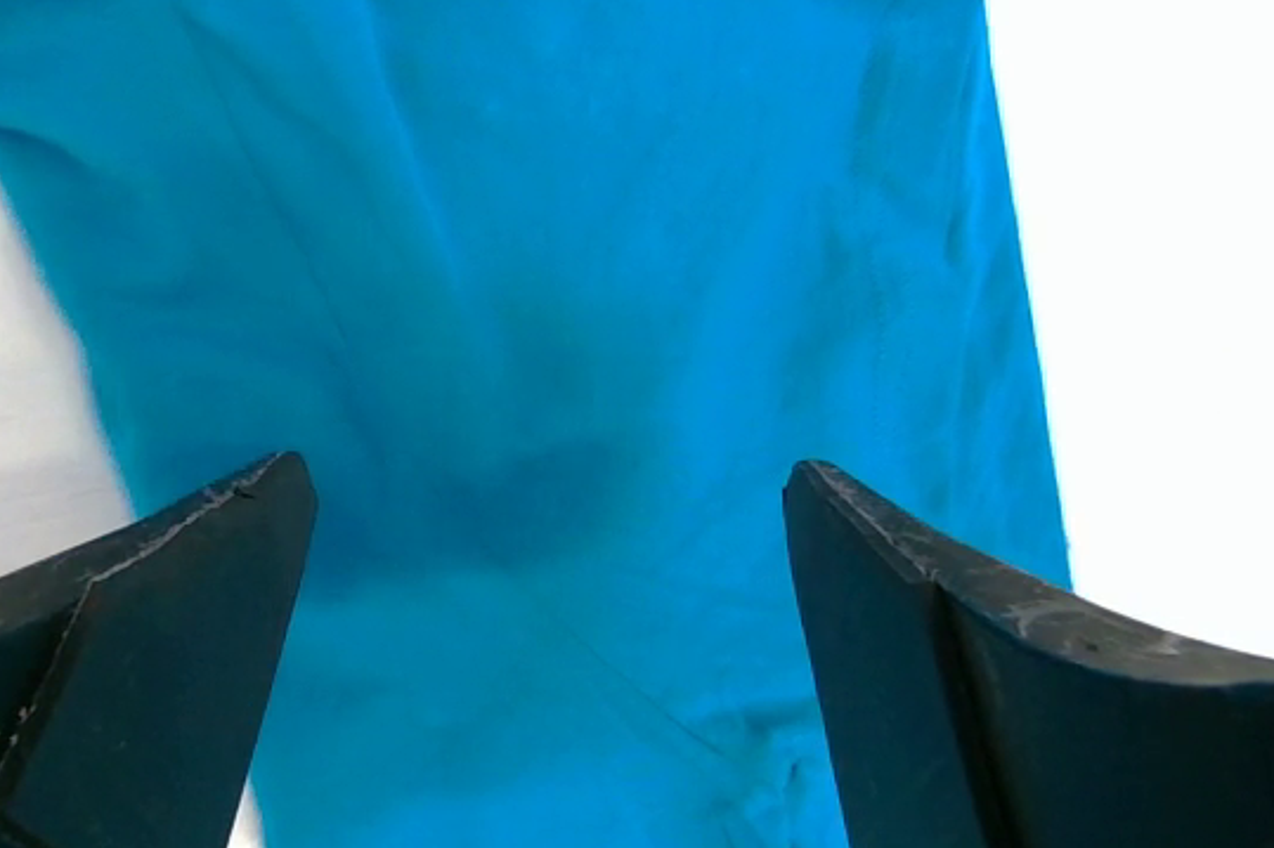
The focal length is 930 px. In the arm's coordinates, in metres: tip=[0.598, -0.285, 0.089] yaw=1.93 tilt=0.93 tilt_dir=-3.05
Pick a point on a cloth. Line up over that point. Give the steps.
Cloth: at (542, 178)
Spot straight below the gripper: (480, 457)
Gap right in the image ≈ 0.012 m
Gap up in the image ≈ 0.057 m
Image right, in the arm's axes = (cos(yaw), sin(yaw)) = (cos(1.93), sin(1.93)) = (-0.352, 0.936)
Image up, in the arm's axes = (-sin(yaw), cos(yaw)) = (-0.936, -0.352)
Move = gap right × image right + gap up × image up = 0.012 × (-0.352, 0.936) + 0.057 × (-0.936, -0.352) = (-0.058, -0.009) m
New position = tip + move = (0.598, -0.285) + (-0.058, -0.009) = (0.540, -0.294) m
Length of the move = √((-0.058)² + (-0.009)²) = 0.059 m
Lined up to begin with (within 0.02 m)? 0.059 ≥ 0.02, so no
